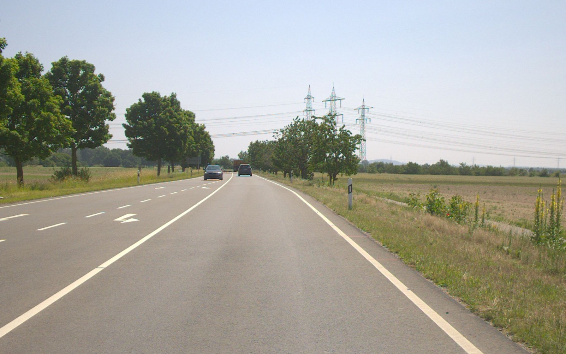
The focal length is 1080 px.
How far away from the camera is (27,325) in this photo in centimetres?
999

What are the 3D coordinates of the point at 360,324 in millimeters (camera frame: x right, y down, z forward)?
(719, 1367, 10108)

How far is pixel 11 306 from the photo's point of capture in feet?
37.6

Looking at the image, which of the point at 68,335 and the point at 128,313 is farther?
the point at 128,313

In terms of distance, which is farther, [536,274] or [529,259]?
[529,259]

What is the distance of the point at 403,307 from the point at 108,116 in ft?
200

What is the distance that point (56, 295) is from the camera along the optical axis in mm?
12208

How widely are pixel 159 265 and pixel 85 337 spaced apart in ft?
21.5

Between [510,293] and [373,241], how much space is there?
29.0 feet

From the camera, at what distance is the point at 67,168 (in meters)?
72.2

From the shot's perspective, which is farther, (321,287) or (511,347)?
(321,287)

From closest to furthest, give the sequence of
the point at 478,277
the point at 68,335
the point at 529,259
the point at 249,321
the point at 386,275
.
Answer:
the point at 68,335
the point at 249,321
the point at 478,277
the point at 386,275
the point at 529,259

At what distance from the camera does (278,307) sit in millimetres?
11249

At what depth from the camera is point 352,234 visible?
22.9m

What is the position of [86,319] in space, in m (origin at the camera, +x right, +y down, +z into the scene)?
(-1.89, 1.36, 10.37)

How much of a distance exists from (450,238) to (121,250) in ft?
21.6

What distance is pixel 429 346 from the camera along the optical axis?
351 inches

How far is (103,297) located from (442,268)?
4877 millimetres

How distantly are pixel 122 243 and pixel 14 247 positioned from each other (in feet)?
6.78

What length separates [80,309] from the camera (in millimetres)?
11077

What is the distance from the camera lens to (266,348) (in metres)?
8.75

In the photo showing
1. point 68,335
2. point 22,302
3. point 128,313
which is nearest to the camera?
point 68,335

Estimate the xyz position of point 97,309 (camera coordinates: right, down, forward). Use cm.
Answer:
(-191, 135, 1114)
